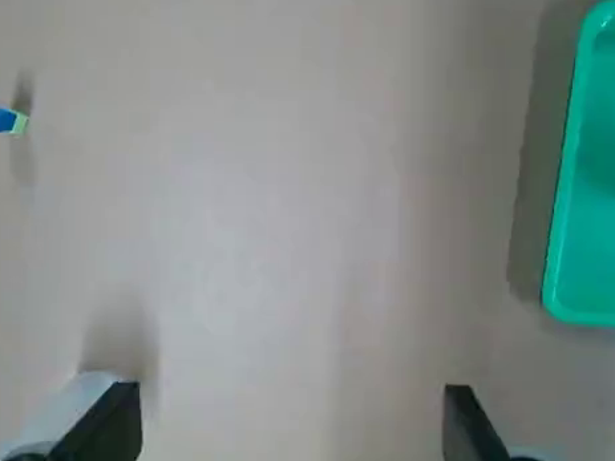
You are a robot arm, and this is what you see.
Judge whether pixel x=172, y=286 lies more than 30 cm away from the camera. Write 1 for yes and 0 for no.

1

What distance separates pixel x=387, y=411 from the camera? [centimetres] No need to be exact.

Approx. 58 cm.

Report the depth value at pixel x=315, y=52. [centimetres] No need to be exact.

Approx. 54 cm.

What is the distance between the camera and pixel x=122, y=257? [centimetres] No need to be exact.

Approx. 59 cm.

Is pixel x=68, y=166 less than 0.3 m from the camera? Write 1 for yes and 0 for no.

0

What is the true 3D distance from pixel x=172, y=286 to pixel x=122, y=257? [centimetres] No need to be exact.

Approx. 7 cm.

